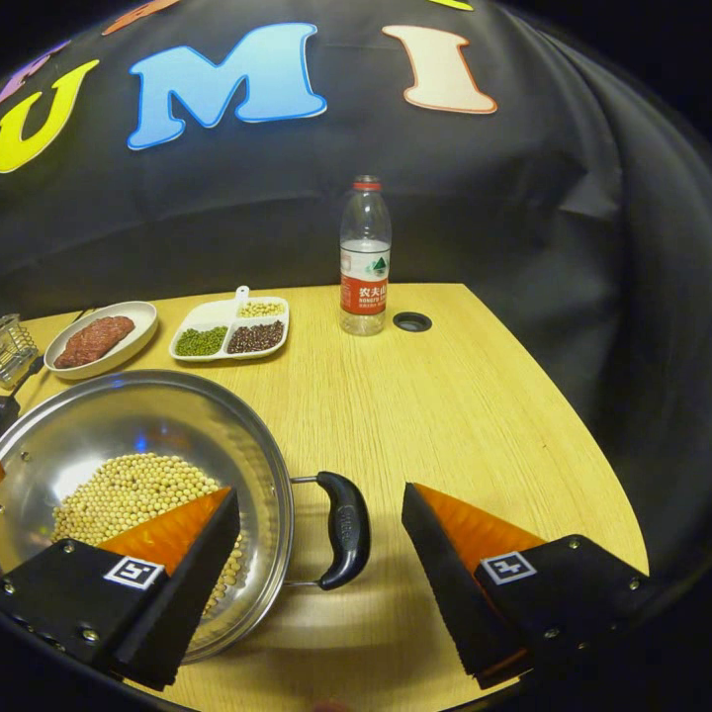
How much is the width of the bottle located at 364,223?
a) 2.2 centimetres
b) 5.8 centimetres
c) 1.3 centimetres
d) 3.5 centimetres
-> b) 5.8 centimetres
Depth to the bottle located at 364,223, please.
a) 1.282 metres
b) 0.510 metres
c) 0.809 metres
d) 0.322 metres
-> d) 0.322 metres
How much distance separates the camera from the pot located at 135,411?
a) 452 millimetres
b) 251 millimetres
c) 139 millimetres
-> b) 251 millimetres
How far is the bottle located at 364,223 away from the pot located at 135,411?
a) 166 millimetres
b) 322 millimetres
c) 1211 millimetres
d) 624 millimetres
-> b) 322 millimetres
